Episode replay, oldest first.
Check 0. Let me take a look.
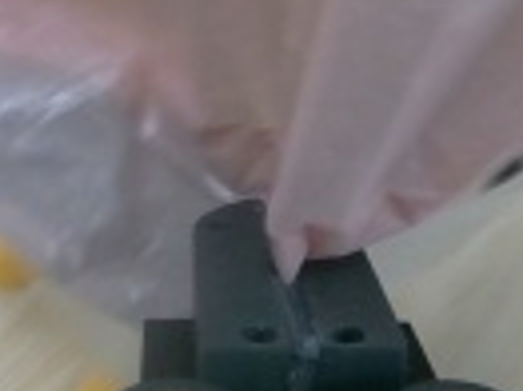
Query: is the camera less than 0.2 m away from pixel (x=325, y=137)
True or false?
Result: true
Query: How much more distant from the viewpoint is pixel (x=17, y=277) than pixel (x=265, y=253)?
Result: approximately 0.218 m
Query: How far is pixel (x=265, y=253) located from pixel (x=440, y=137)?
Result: approximately 0.024 m
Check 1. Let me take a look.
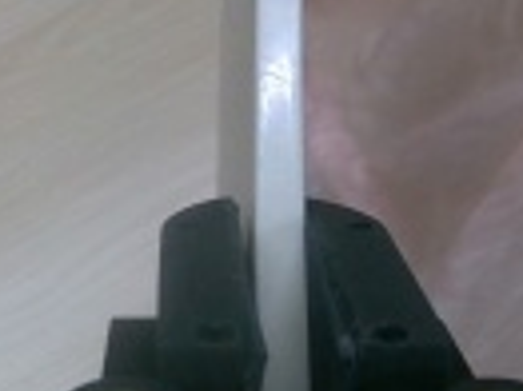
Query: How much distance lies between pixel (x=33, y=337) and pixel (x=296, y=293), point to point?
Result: approximately 0.367 m
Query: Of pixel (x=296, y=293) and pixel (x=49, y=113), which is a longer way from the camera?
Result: pixel (x=49, y=113)
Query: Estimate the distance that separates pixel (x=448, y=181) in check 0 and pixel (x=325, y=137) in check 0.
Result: approximately 0.017 m
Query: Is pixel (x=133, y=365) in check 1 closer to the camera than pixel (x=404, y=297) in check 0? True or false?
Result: true
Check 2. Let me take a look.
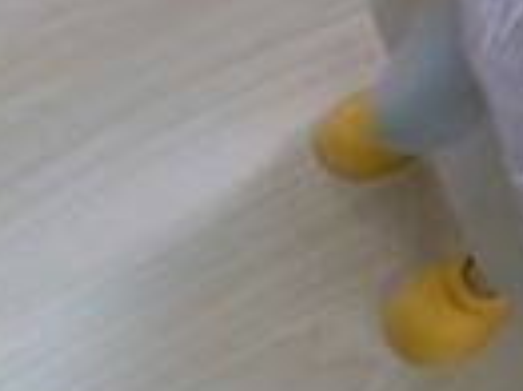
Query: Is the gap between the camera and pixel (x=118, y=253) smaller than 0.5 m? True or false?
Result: true
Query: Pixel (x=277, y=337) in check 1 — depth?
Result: approximately 0.095 m
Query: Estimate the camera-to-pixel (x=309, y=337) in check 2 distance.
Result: approximately 0.325 m
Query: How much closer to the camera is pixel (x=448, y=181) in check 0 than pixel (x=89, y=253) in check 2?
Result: 0.214 m
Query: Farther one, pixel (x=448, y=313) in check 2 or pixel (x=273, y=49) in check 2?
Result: pixel (x=273, y=49) in check 2
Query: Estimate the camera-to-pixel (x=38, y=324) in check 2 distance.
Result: approximately 0.301 m
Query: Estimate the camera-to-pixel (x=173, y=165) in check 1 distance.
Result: approximately 0.483 m
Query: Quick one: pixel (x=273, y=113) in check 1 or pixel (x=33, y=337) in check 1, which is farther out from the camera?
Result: pixel (x=33, y=337) in check 1
